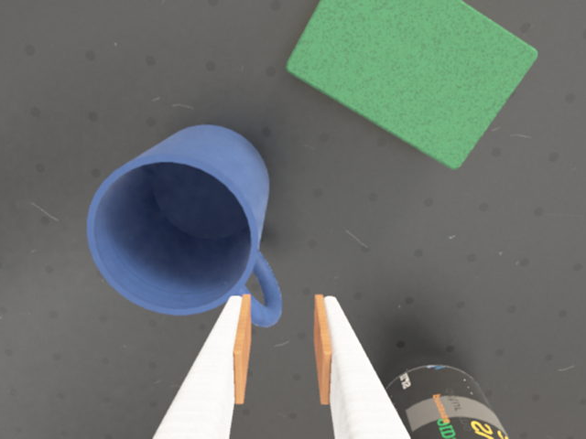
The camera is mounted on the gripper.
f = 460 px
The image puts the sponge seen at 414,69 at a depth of 9 inches.
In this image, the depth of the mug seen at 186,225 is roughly 11 inches.
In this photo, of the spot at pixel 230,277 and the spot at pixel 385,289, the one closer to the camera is the spot at pixel 230,277.
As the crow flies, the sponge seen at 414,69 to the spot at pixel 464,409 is 8 inches.
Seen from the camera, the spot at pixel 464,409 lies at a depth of 11 inches.
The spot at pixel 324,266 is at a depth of 12 inches.
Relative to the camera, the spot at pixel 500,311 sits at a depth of 12 inches.
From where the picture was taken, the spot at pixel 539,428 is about 13 inches away.
